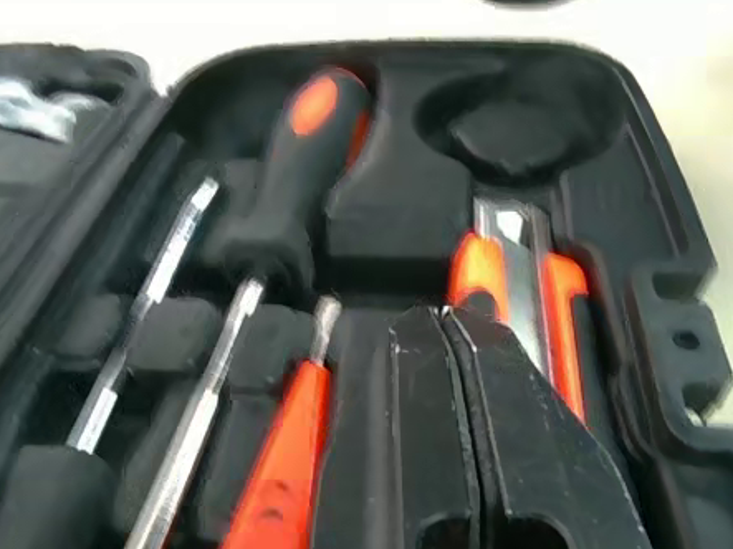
**Can you tell me whether the surface at 280,419 or the surface at 392,141 is closer to the camera?**
The surface at 280,419, it seems.

**If you stretched a string from the surface at 38,149 straight to the surface at 490,386, how long would it be in meters?**
~0.161 metres

**I'd like the distance from the camera to the surface at 38,149. Report lengths in meters.**
Depth: 0.183 metres.

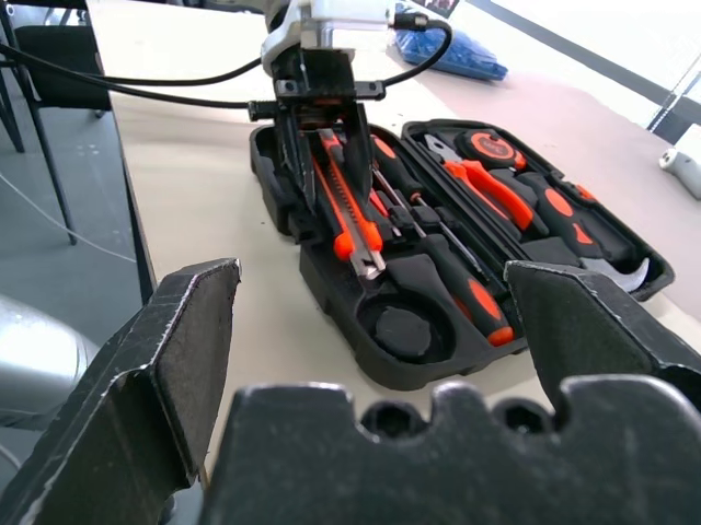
**Can you tell me whether the surface at 405,295 or the surface at 629,240 is closer to the camera?**
The surface at 405,295, it seems.

**If you stretched a string from the surface at 205,424 straight to the surface at 391,277, how long would it be in meters?**
~0.206 metres

**I'd like the distance from the camera to the surface at 205,424. Report lengths in meters.**
Depth: 0.073 metres.

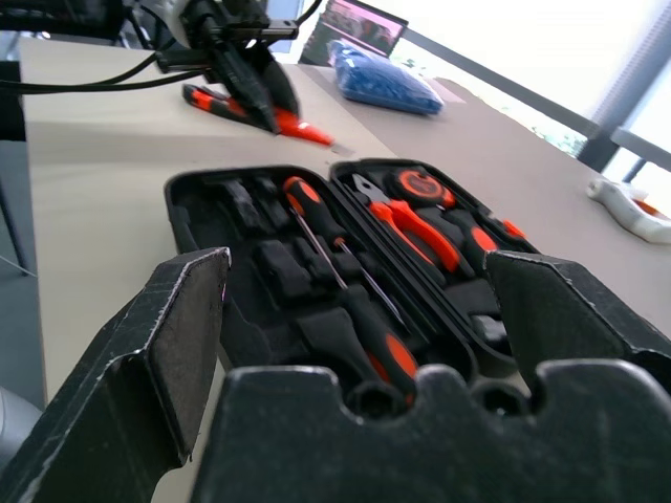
**Can you tell me whether the surface at 295,150 or the surface at 66,197 is closer to the camera?**
The surface at 66,197, it seems.

**If you stretched a string from the surface at 319,348 straight to the surface at 274,263, how long would it be in meters?**
~0.073 metres

**I'd like the distance from the camera to the surface at 319,348. Report lengths in meters.**
Depth: 0.241 metres.

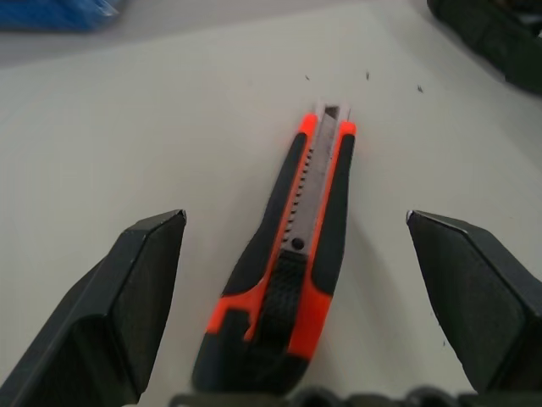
**Can you tell me whether the surface at 483,237 or the surface at 256,320 is closer to the camera?**
The surface at 483,237, it seems.

**If you stretched a string from the surface at 483,237 straight to the surface at 135,275, how long would it be in meters?**
~0.075 metres

**I'd like the distance from the camera to the surface at 210,390. Report lengths in meters.**
Depth: 0.097 metres.

